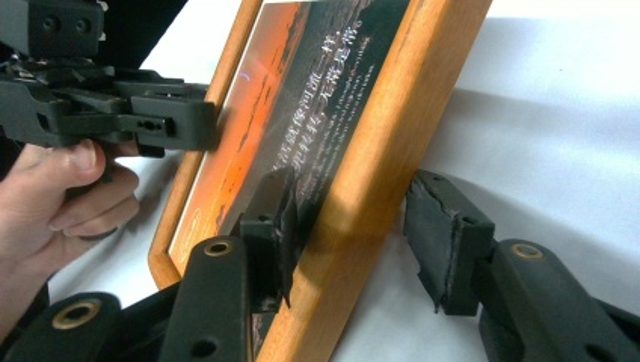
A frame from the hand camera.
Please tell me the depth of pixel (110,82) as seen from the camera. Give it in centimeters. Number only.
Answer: 19.9
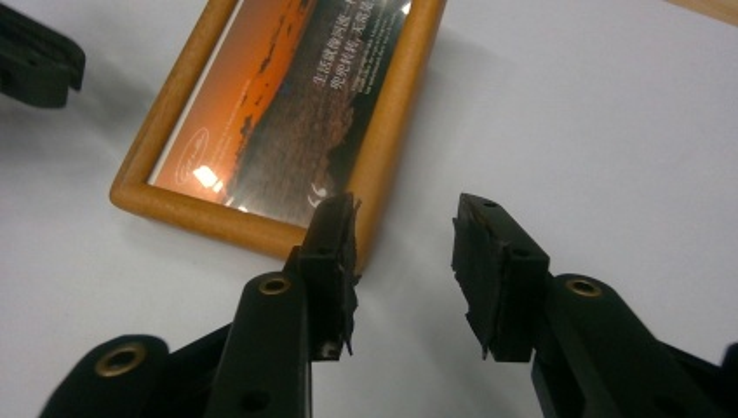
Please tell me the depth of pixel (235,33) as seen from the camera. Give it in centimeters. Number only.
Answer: 19.3
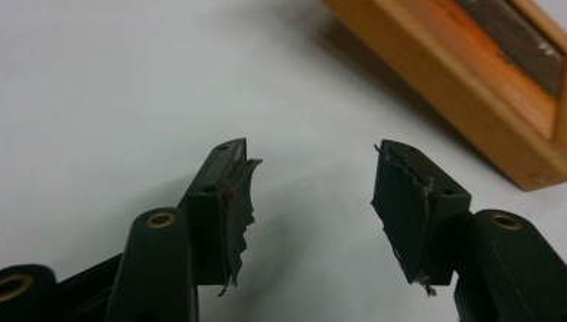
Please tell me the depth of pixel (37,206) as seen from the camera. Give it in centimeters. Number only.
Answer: 11.6
